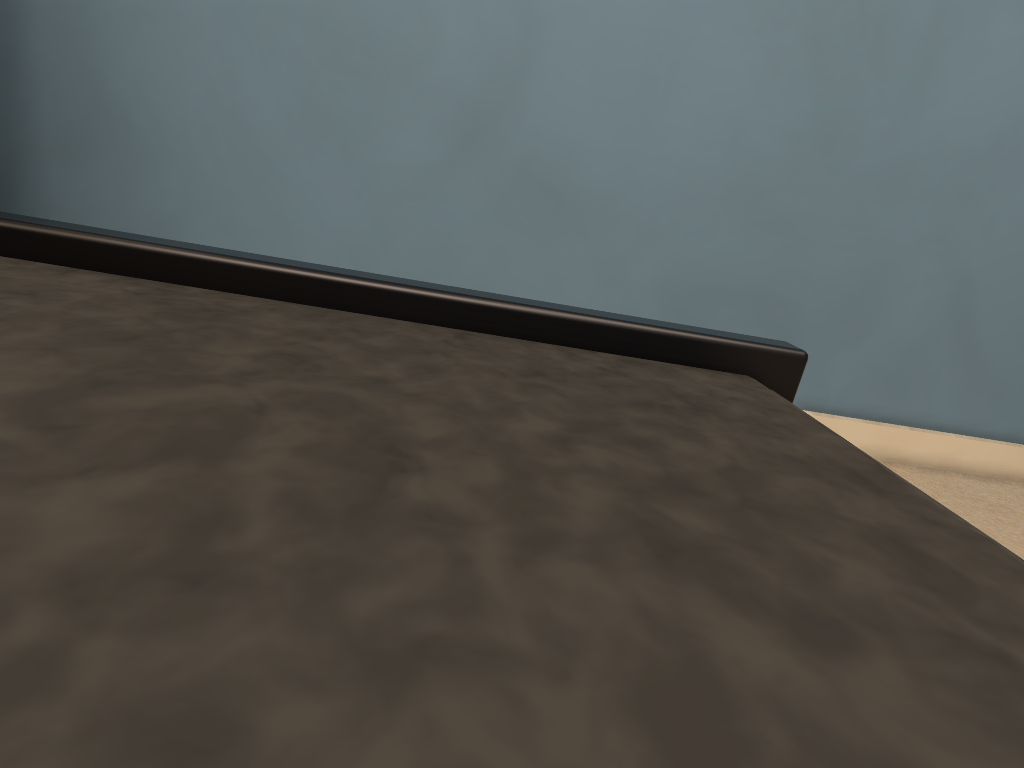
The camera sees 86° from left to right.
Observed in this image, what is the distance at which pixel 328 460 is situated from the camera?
11.34 inches

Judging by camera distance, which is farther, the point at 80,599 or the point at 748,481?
the point at 748,481

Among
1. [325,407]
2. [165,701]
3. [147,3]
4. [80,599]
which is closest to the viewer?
[165,701]

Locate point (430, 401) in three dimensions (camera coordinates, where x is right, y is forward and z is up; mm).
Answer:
(-59, 395, -13)

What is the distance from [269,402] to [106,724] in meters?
0.225

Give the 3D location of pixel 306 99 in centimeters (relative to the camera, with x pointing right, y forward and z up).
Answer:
(-42.0, 112.2, 58.2)

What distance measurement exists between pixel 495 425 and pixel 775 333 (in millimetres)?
1130

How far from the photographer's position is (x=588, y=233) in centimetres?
121.6

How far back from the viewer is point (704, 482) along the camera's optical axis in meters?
0.341

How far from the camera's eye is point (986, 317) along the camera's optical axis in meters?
1.295

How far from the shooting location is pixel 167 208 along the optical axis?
3.874ft

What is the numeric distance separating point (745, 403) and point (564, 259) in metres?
0.769

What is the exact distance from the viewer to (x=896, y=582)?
0.268 m

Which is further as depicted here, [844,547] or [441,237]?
[441,237]

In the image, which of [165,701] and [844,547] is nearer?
[165,701]

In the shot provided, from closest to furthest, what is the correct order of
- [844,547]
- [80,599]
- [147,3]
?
[80,599] < [844,547] < [147,3]

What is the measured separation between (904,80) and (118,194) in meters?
1.667

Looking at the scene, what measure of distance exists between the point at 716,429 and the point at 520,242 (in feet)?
2.836

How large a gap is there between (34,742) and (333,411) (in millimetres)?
227

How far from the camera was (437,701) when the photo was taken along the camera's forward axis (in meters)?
0.162

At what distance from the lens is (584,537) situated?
259 mm

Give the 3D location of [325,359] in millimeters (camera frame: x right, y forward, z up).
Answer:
(-151, 445, 20)

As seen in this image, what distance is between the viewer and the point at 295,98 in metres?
1.121
